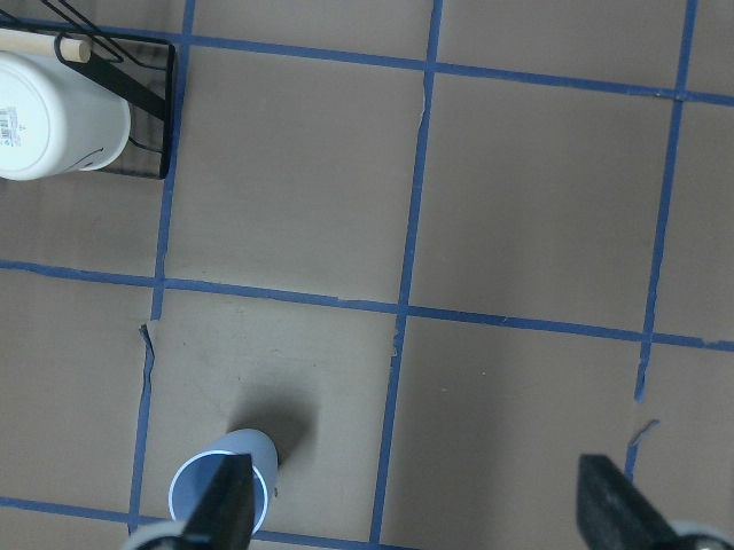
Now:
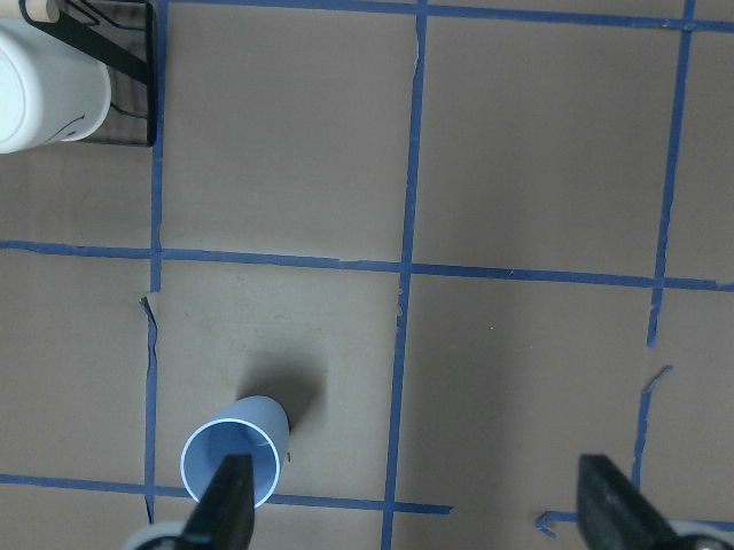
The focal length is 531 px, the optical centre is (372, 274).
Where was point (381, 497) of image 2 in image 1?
[365, 539]
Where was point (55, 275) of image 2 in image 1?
[58, 298]
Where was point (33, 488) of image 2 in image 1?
[16, 511]
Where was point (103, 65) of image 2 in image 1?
[125, 102]
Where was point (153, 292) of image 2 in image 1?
[153, 320]
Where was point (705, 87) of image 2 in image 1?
[695, 154]
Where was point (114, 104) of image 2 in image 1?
[131, 138]
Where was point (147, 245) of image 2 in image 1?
[151, 274]
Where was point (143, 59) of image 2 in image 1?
[162, 96]
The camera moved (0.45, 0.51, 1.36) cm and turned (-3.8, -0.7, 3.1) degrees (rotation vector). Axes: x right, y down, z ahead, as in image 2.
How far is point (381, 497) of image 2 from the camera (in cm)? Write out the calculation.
Same point in image 1: (365, 539)
Lens distortion: small
Without the rotation = (365, 539) rotated by (3.8, 0.7, -3.1) degrees = (385, 496)
Parallax in x = 385 - 381 = 4 px, too small to triangulate
Estimated depth ≈ 53.6 cm
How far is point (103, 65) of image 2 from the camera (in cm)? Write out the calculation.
Same point in image 1: (125, 102)
Lens distortion: small
Without the rotation = (125, 102) rotated by (3.8, 0.7, -3.1) degrees = (117, 77)
Parallax in x = 117 - 103 = 14 px
Pixels from centre = 117 - 372 = -255 px
Depth = (focal length · move right - pixels from centre · move ahead) / parallax = (531 · 0.45 - (-255) · 1.36) / 14 = (238.95 - (-346.8)) / 14 = 585.75 / 14 = 41.8 cm
